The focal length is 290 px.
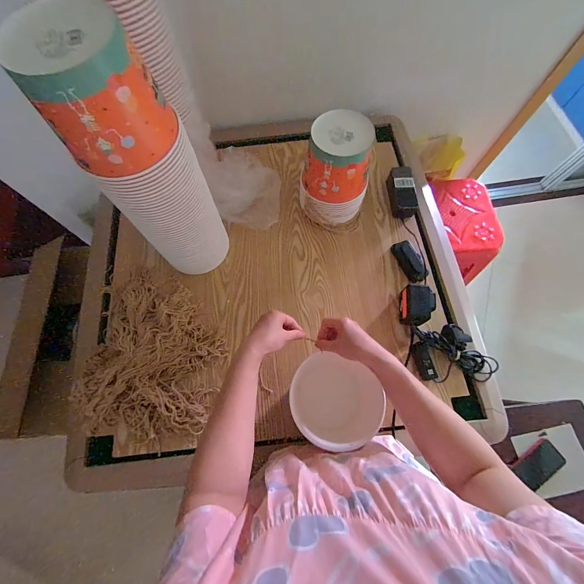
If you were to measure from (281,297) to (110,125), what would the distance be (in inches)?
18.41

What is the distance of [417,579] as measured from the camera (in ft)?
0.758

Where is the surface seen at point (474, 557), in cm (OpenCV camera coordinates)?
(14.4, 21.0, 24.1)

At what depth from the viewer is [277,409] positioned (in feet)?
2.053

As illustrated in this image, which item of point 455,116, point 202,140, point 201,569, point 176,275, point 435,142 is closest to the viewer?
point 201,569

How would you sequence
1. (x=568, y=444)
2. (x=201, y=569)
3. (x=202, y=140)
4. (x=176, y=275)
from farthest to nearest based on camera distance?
1. (x=568, y=444)
2. (x=176, y=275)
3. (x=202, y=140)
4. (x=201, y=569)

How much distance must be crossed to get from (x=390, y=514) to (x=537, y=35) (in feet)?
4.600

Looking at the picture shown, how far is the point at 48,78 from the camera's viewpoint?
0.881ft

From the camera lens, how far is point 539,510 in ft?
0.957

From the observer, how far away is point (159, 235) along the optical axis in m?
0.591

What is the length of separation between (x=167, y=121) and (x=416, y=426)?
1.807ft

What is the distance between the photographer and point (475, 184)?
1.014 metres

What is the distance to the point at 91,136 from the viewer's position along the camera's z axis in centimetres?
32.7

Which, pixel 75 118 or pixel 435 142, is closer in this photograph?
pixel 75 118

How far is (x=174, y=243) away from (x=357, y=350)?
1.449 feet

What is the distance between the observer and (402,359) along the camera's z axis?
0.651m

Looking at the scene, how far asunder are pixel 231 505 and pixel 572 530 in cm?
34.2

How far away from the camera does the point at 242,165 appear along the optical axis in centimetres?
74.0

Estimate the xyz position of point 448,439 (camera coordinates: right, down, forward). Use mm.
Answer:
(212, 199, 407)

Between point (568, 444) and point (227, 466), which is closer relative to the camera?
point (227, 466)

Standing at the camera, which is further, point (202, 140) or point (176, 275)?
point (176, 275)

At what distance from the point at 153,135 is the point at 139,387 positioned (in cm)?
47.4

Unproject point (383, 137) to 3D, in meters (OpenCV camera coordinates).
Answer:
(0.282, -0.477, 0.884)
